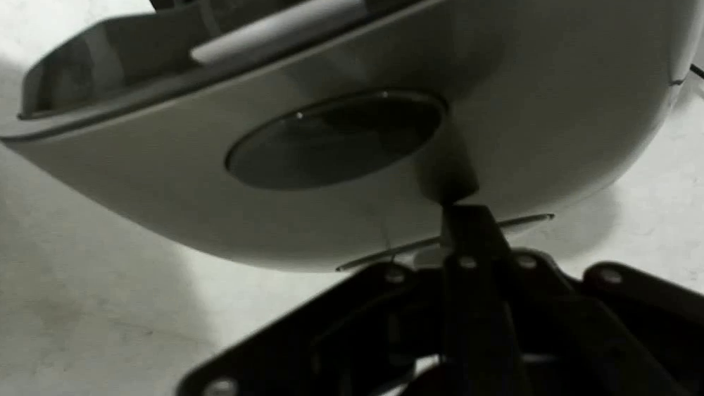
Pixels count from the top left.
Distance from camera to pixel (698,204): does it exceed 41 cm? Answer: yes
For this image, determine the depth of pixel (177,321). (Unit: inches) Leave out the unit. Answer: 27.4
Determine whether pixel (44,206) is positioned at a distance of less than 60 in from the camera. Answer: yes
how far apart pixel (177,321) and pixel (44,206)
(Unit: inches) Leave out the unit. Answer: 8.7
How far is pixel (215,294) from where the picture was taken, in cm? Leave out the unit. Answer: 65.9
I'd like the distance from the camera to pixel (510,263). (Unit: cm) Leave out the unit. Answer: 12.7
